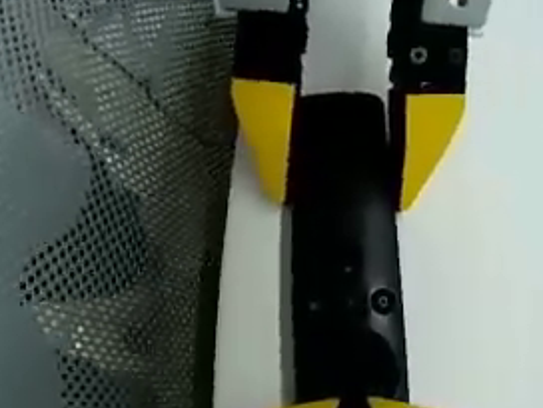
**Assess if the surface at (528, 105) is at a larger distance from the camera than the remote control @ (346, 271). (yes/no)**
Yes.

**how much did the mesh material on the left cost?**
i can't tell the price of the mesh from a photo.

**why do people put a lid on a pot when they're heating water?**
the lid traps heat and steam, so the water boils faster.

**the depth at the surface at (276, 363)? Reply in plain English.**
About 0.141 m from the camera.

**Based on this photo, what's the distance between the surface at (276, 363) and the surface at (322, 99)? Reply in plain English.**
Best guess: 0.103 m.

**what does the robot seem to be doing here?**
gripping a long black object

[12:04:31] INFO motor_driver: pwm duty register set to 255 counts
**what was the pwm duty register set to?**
255 counts

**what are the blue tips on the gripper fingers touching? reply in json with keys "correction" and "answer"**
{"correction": "the finger tips are yellow, not blue", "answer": "they're on either side of a long black object"}

